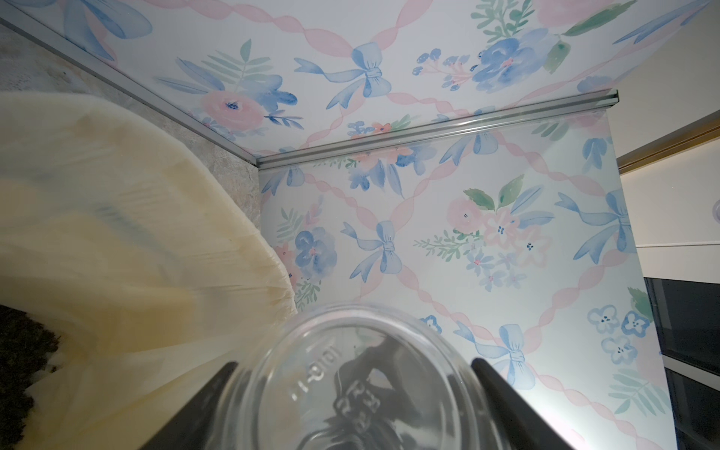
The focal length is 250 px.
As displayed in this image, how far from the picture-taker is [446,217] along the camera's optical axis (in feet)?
2.214

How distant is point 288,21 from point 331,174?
1.360ft

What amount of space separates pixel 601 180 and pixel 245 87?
82.6 centimetres

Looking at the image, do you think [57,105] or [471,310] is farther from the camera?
[471,310]

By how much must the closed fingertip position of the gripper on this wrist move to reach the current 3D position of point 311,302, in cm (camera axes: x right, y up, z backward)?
(-12.8, -14.8, -63.6)

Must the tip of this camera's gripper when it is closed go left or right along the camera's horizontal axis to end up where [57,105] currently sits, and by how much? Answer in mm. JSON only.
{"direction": "left", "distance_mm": 107}

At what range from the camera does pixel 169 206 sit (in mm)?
166

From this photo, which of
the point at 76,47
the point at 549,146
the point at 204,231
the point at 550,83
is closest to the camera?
the point at 204,231

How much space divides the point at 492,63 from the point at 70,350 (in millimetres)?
745

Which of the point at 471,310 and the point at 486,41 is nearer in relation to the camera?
the point at 486,41

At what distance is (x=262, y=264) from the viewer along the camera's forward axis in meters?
0.221

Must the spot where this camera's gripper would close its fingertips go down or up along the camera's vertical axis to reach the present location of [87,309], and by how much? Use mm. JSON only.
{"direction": "down", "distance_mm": 26}

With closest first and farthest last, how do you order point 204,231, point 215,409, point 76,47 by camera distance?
point 215,409 < point 204,231 < point 76,47

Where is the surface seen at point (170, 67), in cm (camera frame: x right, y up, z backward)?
(-30.6, 25.2, -41.7)

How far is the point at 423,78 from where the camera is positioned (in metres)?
0.504

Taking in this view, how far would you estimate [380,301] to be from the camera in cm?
68.9

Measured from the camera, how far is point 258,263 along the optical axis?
0.721 feet

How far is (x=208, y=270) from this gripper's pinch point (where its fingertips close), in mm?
184

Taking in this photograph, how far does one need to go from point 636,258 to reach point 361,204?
65.6cm

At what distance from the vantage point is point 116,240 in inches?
7.62

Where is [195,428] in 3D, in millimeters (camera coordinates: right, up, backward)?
(-41, -47, -64)

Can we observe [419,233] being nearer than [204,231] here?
No

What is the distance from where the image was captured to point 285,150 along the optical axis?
0.744m

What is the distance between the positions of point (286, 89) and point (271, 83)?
0.097ft

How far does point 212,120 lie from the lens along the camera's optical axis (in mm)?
567

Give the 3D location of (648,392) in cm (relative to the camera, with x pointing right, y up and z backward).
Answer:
(63.7, -33.0, -54.4)

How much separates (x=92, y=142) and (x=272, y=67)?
403 mm
